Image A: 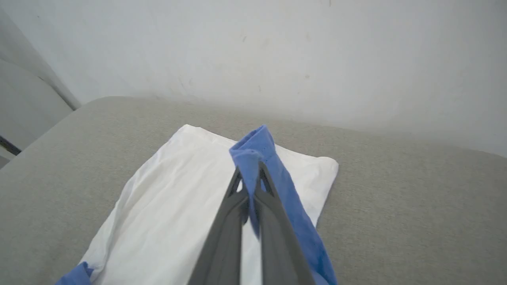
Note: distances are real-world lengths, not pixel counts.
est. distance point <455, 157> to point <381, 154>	5.1 inches
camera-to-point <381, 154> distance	13.1 inches
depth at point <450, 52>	12.7 inches
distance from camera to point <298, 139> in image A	14.7 inches
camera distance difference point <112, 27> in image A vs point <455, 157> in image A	8.5 inches
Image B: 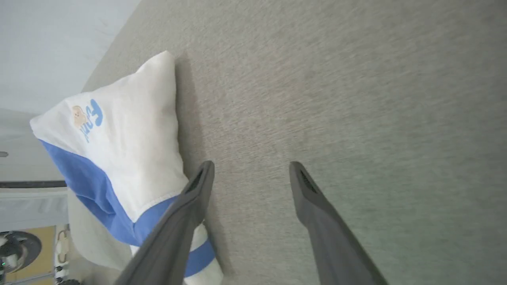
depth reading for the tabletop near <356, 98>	4.9 inches
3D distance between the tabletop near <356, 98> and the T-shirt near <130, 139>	7.6 inches
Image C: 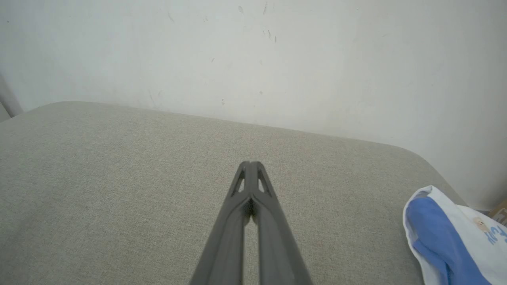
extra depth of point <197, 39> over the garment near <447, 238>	14.0 inches
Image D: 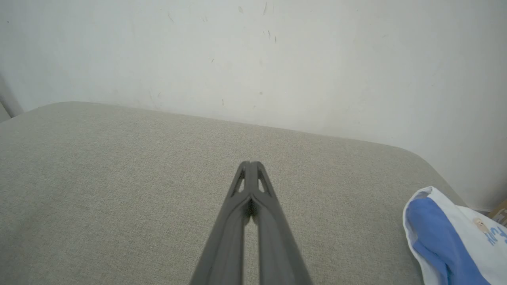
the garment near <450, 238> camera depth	7.3 inches
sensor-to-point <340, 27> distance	18.1 inches
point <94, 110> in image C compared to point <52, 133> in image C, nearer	Point <52, 133> in image C
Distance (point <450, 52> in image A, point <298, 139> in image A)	11.9 inches
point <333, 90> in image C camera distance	21.6 inches
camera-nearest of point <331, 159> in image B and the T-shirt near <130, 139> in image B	Point <331, 159> in image B
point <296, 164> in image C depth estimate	14.3 inches
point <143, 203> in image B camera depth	6.8 inches
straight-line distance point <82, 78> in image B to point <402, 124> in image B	35.5 inches
